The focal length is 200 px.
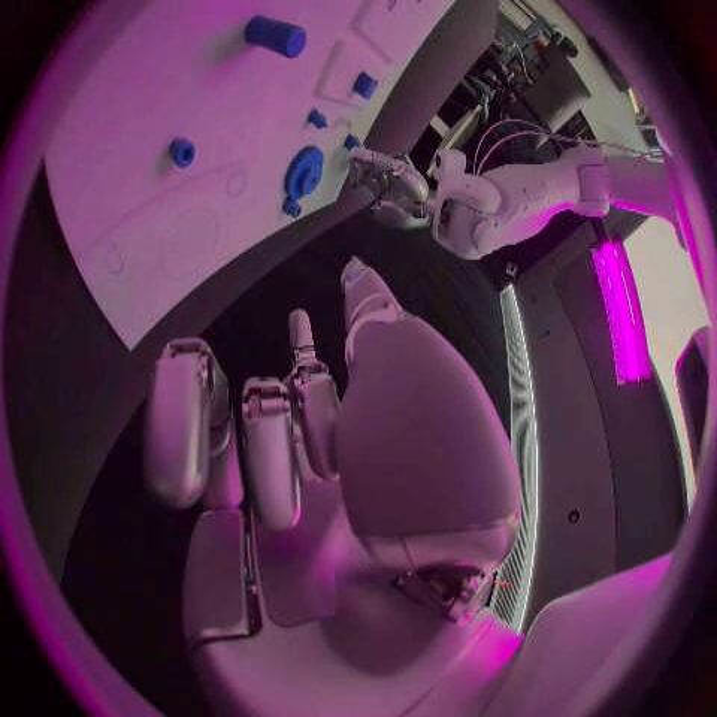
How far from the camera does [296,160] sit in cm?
18.2

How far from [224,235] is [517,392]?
6.228 ft

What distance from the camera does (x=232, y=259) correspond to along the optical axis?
0.688 feet

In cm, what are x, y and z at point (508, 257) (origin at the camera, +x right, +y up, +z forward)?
(204.5, 105.8, 205.7)

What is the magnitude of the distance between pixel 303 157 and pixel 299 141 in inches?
0.68

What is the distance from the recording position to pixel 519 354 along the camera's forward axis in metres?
1.501

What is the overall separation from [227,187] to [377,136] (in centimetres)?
30.8

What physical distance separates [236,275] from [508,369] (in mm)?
2017

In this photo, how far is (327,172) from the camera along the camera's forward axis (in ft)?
0.865

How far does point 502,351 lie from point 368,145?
6.238ft

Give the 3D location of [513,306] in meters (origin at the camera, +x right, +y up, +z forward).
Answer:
(1.887, 0.482, 1.905)

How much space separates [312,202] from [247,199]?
0.511 ft

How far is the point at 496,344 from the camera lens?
1.554 meters

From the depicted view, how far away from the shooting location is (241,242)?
0.207m

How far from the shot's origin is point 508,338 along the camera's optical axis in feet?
5.597

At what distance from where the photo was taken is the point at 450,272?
4.967ft

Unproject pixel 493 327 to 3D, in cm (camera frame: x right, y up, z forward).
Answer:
(134.4, 23.0, 164.4)

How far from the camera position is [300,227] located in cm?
34.0
